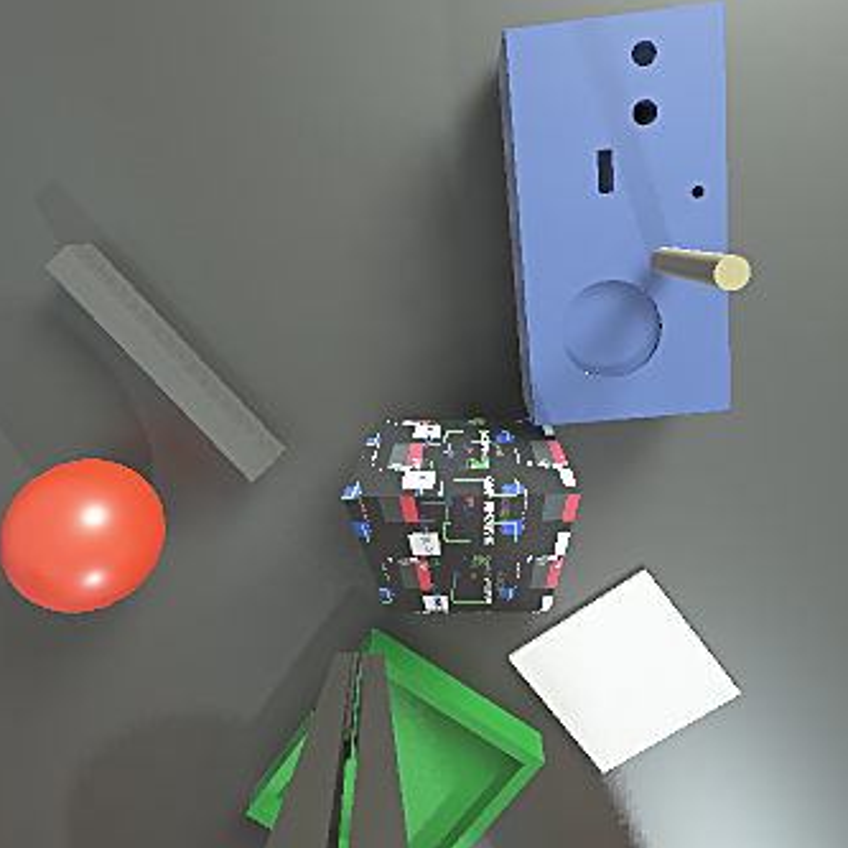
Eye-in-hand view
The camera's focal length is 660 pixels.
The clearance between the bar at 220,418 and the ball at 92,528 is 3.8 cm.
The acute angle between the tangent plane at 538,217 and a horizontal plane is 0 deg.
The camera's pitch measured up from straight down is 17 deg.
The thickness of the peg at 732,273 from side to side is 1.0 cm.
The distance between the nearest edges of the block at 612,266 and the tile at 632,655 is 9.3 cm.
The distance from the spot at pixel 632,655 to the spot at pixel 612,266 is 20.6 cm.
